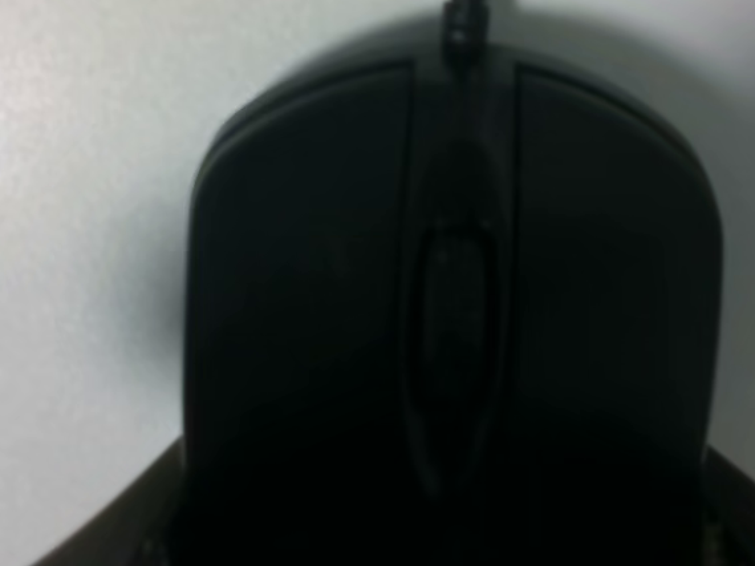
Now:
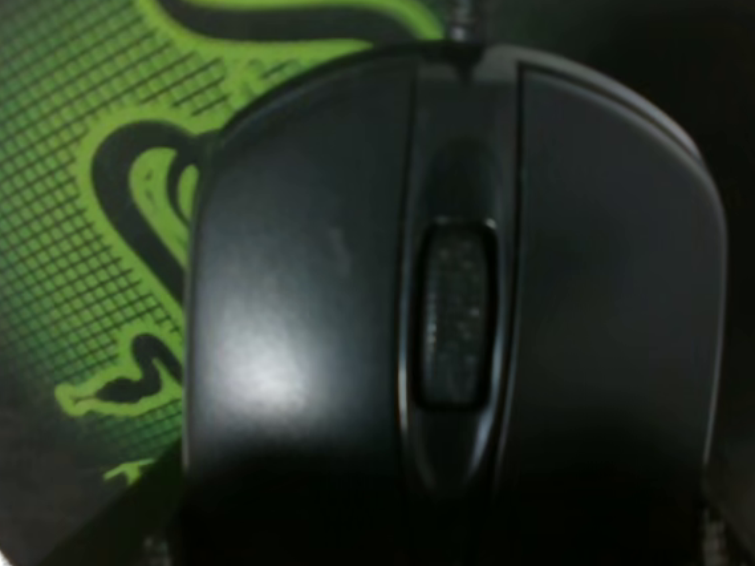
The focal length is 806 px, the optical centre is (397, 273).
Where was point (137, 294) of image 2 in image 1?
out of view
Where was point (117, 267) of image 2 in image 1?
out of view
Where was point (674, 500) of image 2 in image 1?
on the gripper
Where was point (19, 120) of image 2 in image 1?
out of view
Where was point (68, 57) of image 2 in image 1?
out of view
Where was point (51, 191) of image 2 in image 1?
out of view
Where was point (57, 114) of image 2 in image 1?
out of view
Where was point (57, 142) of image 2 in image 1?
out of view
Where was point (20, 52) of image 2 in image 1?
out of view
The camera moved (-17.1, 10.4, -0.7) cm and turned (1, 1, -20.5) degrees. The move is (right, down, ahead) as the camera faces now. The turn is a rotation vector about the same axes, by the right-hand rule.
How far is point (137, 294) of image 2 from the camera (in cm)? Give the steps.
In image 1: out of view, so can't triangulate
Estimated depth ≈ 19.8 cm
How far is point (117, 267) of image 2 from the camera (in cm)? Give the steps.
In image 1: out of view, so can't triangulate
Estimated depth ≈ 19.5 cm
